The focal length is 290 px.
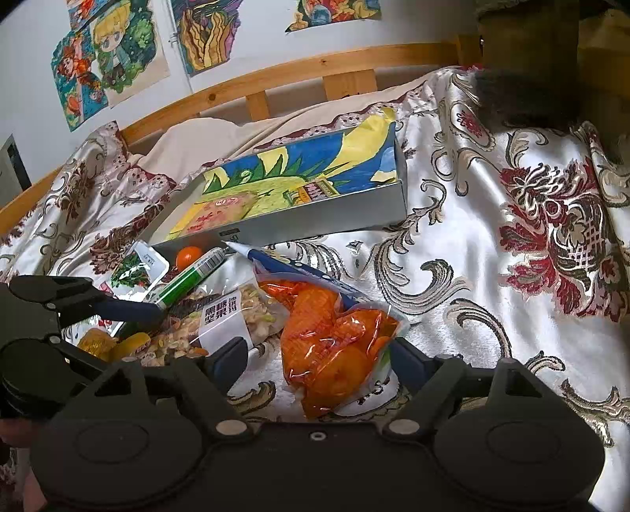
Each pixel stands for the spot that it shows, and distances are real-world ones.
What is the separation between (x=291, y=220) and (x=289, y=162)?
0.762 ft

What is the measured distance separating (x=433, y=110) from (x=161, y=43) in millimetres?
738

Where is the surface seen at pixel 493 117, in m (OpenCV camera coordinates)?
(0.216, -0.192, 0.280)

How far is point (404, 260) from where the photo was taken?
0.226 m

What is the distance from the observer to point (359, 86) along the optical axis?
56.6cm

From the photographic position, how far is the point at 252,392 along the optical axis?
161 millimetres

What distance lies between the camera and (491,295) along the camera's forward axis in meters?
0.173

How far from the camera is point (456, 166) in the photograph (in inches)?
10.96

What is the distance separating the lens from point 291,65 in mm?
545

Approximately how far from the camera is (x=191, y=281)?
10.43 inches

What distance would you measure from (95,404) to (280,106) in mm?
714

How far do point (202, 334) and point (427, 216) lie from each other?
0.727ft

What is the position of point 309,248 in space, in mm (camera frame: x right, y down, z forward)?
(-8, -20, 254)

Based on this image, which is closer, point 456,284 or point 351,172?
point 456,284

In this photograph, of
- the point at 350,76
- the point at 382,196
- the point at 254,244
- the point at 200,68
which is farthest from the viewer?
the point at 200,68

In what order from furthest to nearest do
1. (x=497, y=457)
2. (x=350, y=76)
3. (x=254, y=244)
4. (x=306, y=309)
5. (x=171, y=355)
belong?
(x=350, y=76)
(x=254, y=244)
(x=171, y=355)
(x=306, y=309)
(x=497, y=457)

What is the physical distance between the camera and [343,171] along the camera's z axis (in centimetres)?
36.9

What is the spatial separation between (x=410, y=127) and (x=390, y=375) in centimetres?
36.6

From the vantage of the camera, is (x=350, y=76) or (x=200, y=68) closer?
(x=350, y=76)

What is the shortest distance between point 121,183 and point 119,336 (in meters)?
0.447

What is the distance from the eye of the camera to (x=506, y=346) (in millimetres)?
145

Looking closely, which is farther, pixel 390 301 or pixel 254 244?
pixel 254 244

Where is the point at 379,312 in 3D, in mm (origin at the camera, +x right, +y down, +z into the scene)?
(30, 20, 142)
